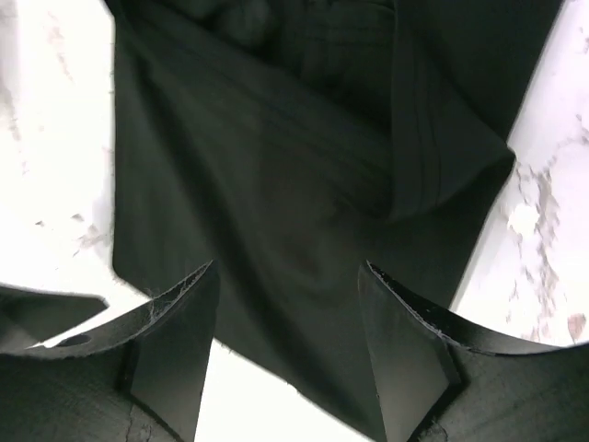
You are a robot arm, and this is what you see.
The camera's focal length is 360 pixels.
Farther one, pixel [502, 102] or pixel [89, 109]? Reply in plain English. Pixel [89, 109] is the farther one.
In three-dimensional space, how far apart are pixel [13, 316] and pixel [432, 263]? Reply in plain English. Best guess: 271 millimeters.
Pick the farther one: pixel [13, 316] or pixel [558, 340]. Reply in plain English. Pixel [13, 316] is deeper.
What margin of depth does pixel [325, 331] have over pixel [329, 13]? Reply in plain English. by 43 millimeters
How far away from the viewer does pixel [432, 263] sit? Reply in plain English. About 175 millimeters from the camera.
